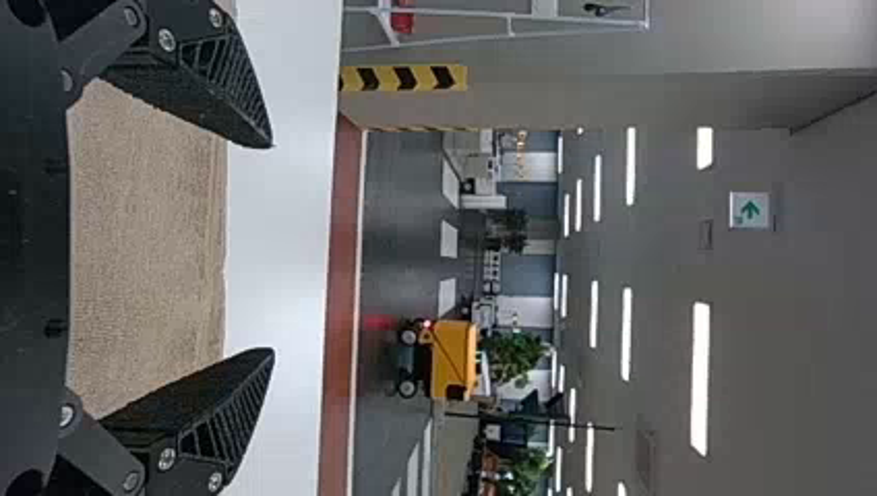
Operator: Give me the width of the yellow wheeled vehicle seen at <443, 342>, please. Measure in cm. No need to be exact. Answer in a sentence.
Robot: Side to side, the width of the yellow wheeled vehicle seen at <443, 342> is about 65 cm.
